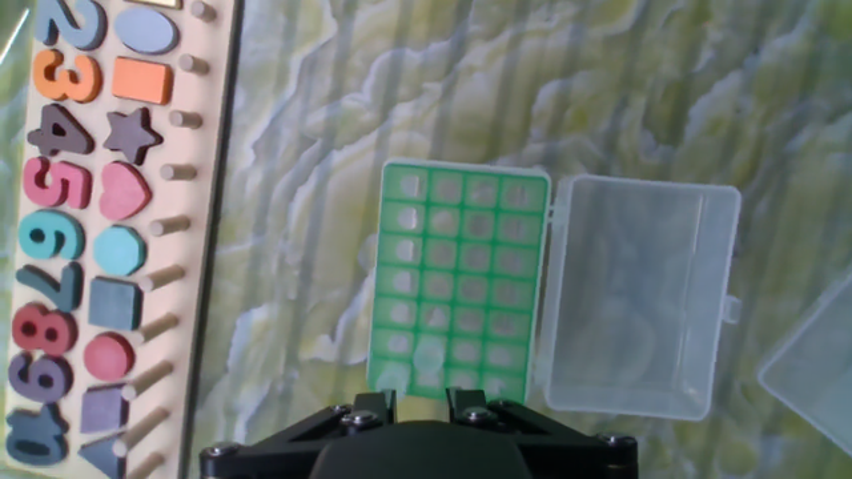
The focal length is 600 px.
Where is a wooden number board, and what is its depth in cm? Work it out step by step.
Pixel: (131, 57)
Opposite edges: (19, 228), (206, 243)
Size in the image = sqrt((206 - 19)**2 + (243 - 228)**2) = 188 px
Real size ~ 14.0 cm
Distance = focal length * real size / size in the image = 600 * 14.0 / 188 = 44.7 cm
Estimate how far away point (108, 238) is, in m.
0.447
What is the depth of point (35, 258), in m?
0.459
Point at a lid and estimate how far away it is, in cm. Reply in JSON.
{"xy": [643, 233], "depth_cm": 43.0}
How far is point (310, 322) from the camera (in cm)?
46.0
